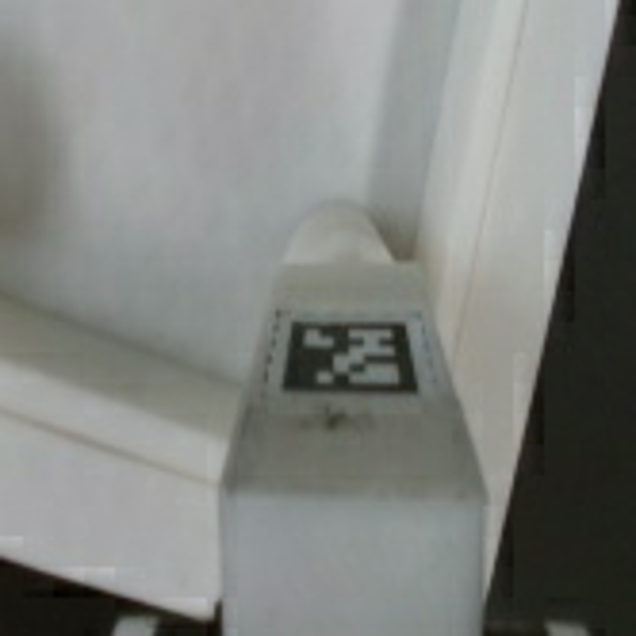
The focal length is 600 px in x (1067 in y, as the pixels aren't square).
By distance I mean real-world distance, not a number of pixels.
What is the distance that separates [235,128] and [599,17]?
0.09m

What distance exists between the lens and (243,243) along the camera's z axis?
0.16 m

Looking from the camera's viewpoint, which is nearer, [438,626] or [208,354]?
[438,626]

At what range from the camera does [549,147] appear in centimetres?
14.1

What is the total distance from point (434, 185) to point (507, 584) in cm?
7.9

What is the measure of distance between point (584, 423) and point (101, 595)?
0.480 ft

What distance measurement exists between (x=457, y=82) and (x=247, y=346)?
2.64 inches

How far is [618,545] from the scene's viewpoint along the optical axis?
0.19 meters

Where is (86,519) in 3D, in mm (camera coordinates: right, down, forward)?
(-55, 27, 141)

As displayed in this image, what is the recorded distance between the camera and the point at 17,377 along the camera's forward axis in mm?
135

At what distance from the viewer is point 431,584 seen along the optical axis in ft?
0.22

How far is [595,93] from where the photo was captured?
14.0 centimetres

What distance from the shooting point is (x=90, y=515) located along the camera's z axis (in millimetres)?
141

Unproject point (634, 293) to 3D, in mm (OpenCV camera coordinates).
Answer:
(92, -4, 179)

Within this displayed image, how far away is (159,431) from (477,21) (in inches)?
3.62

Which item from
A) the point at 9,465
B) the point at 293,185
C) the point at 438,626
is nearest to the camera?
the point at 438,626

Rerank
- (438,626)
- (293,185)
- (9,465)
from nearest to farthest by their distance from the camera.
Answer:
(438,626), (9,465), (293,185)

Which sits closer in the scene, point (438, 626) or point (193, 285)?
point (438, 626)

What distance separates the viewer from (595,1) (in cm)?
13.8

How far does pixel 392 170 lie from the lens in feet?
0.54

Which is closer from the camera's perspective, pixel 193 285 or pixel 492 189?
pixel 492 189

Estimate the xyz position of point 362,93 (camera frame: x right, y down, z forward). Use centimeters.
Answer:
(1.2, -3.3, 16.0)

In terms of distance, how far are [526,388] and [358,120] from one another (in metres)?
0.06
